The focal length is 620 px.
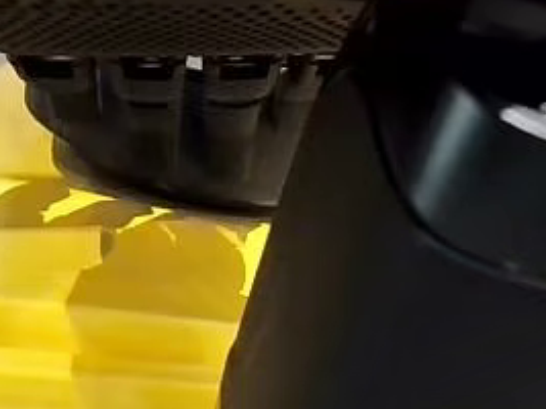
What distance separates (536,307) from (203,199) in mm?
83

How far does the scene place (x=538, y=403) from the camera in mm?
65

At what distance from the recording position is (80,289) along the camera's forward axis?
13.0cm

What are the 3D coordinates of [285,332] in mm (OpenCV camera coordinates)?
(1, 15, 72)

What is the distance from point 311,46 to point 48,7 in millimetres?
35

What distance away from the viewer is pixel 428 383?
0.212 ft

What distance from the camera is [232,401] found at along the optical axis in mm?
82

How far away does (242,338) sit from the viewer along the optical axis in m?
0.082

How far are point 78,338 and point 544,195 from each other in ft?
0.323

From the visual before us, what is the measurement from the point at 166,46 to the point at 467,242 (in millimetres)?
49

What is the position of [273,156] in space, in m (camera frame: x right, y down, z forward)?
(0.000, -0.010, 0.126)

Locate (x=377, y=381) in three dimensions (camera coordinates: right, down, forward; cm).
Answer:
(1.0, 1.8, 6.6)

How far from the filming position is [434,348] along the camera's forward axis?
6.3 cm

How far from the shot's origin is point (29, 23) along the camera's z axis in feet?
0.256

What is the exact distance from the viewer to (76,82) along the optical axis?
0.378 ft

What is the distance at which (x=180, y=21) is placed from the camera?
0.077 meters

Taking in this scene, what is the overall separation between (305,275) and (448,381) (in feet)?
0.056
